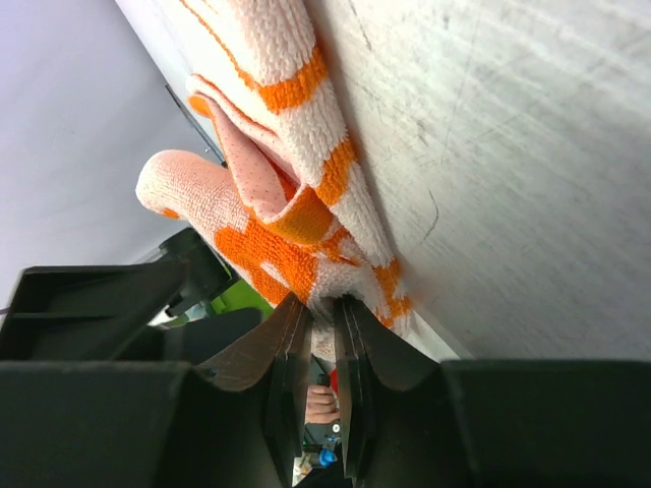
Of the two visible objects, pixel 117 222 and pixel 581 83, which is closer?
pixel 581 83

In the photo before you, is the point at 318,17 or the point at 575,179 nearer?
the point at 575,179

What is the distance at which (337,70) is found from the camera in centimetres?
8.4

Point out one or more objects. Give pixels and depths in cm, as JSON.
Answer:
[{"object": "orange towel", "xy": [264, 71], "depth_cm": 8.4}]

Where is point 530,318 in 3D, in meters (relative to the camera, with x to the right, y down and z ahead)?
(0.039, 0.015, 0.076)

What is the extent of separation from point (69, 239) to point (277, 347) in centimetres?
77.2

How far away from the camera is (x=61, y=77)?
53.1cm

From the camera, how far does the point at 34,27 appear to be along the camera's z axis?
1.572 feet

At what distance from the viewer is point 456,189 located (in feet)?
0.229

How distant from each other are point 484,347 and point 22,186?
71.3 cm

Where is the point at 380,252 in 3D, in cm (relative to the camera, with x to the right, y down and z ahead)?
(1.8, 0.3, 12.4)

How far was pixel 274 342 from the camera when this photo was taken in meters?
0.091

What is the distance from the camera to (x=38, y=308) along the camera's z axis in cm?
18.6

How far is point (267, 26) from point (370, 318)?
0.240ft

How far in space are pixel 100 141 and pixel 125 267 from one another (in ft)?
1.745

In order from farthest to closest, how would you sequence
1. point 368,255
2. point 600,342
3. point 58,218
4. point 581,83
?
1. point 58,218
2. point 368,255
3. point 600,342
4. point 581,83

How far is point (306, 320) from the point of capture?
4.84 inches

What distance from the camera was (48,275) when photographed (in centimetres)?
19.1
